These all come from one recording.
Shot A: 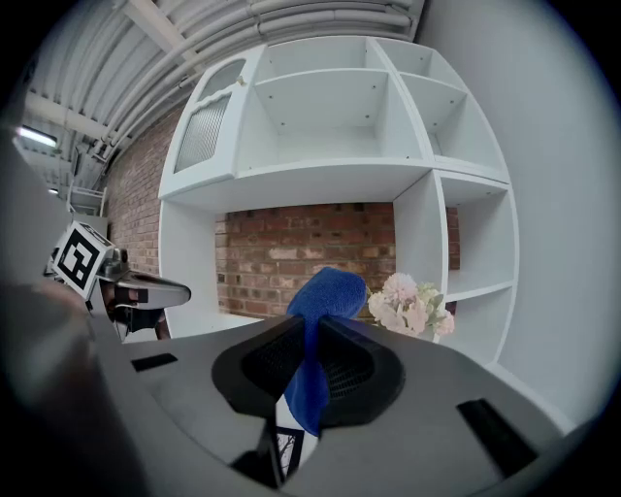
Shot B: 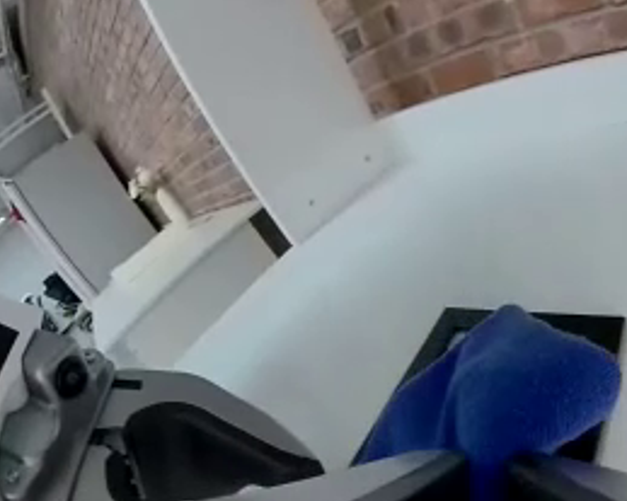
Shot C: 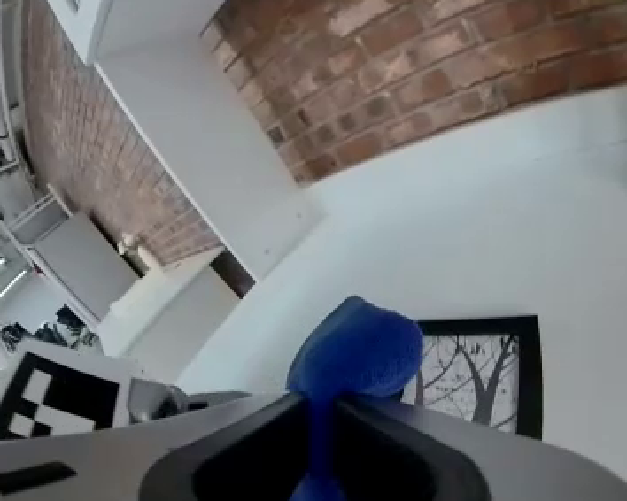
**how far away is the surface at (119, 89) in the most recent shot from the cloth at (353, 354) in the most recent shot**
About 527 millimeters.

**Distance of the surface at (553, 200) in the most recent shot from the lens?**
About 250 millimeters.

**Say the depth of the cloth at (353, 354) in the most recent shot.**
About 106 millimeters.

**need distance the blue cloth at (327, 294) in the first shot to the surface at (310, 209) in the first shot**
About 496 millimeters.

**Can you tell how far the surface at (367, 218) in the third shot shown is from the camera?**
About 487 millimeters.

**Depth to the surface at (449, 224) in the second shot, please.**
About 333 millimeters.

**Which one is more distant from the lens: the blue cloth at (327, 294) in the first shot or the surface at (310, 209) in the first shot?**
The surface at (310, 209) in the first shot.

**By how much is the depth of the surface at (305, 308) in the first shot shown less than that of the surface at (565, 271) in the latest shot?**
73 millimeters.

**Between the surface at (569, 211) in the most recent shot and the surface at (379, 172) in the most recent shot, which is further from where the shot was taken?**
The surface at (379, 172) in the most recent shot.

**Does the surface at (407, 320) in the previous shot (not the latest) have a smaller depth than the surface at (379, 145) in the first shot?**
Yes.

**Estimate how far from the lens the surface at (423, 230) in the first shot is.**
About 280 millimeters.

